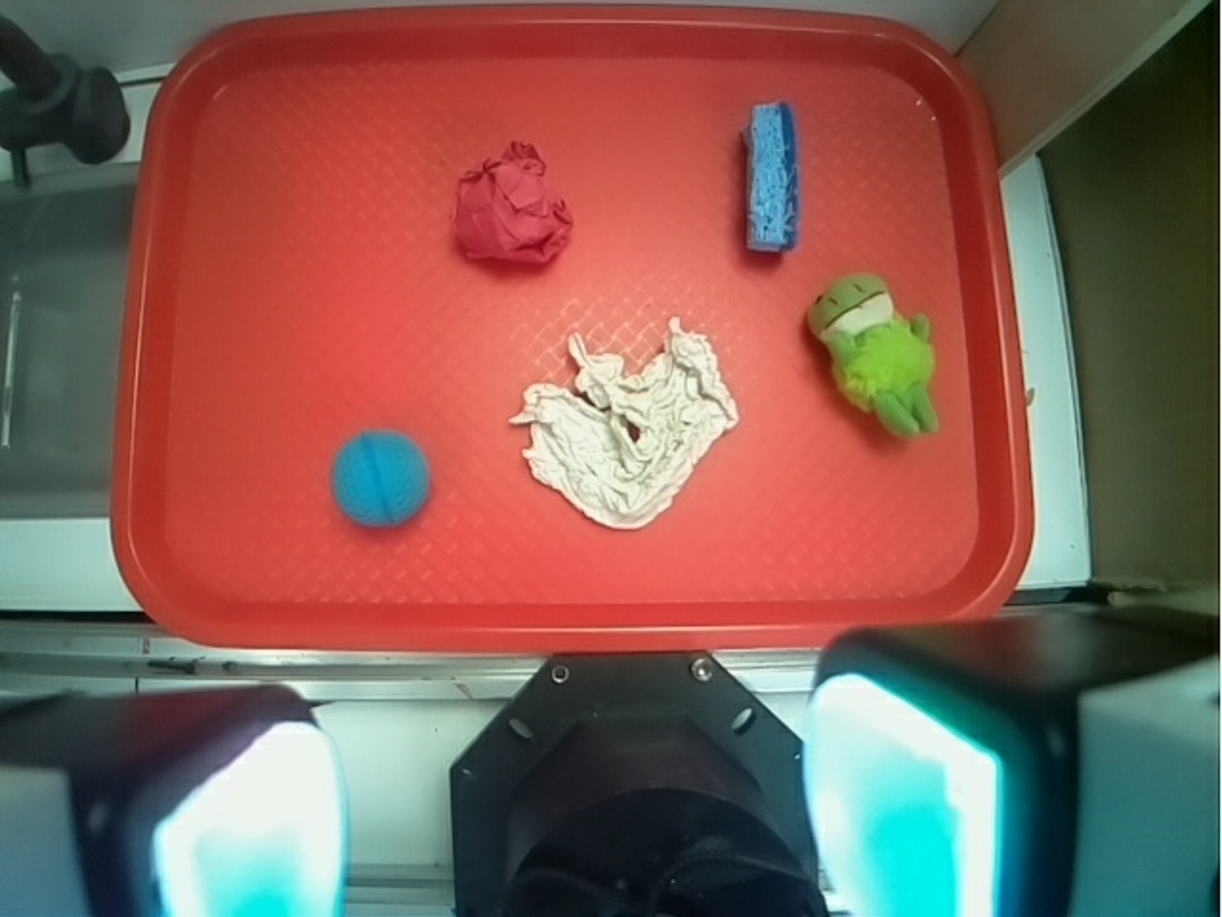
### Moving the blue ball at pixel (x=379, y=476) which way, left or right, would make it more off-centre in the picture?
left

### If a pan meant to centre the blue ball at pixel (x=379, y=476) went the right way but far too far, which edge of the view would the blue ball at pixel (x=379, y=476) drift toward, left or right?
right

